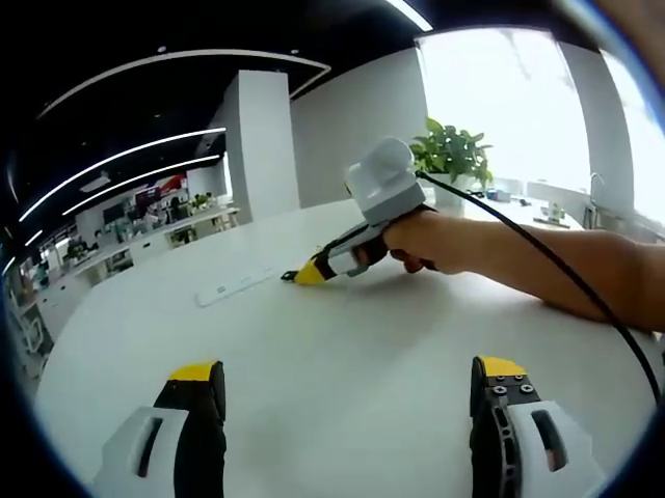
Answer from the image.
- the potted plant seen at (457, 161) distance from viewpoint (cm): 67.3
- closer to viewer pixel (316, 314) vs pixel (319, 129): pixel (316, 314)
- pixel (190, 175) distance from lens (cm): 447.9
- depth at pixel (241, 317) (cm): 23.1
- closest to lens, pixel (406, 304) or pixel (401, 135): pixel (406, 304)
